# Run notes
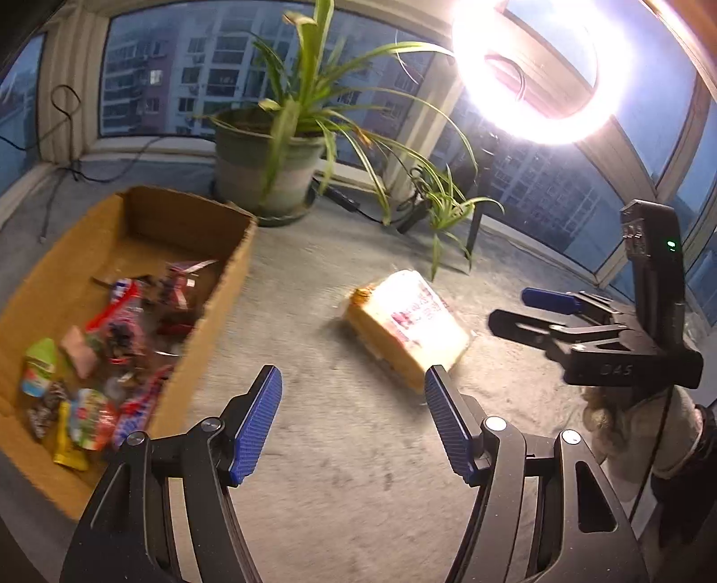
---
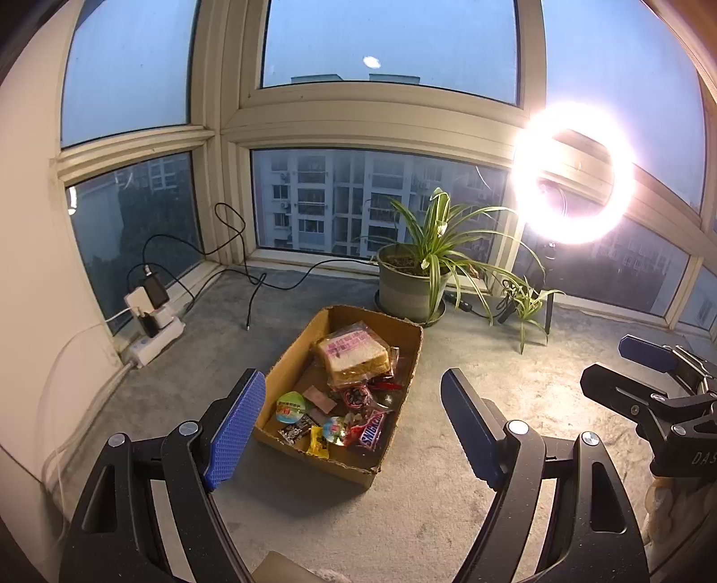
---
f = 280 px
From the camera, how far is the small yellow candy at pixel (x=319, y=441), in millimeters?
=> 305 millimeters
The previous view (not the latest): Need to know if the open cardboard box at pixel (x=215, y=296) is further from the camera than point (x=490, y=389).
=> No
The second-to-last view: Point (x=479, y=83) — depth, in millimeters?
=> 229 millimeters
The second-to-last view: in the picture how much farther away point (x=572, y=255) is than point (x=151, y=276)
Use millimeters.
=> 484 millimeters
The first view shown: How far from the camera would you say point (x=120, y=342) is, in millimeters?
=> 128 millimeters
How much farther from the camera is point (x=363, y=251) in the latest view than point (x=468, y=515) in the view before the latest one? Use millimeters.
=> 550 millimeters
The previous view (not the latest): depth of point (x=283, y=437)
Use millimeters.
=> 174 millimeters
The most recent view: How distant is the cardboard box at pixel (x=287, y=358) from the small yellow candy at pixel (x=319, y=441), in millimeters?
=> 124 millimeters
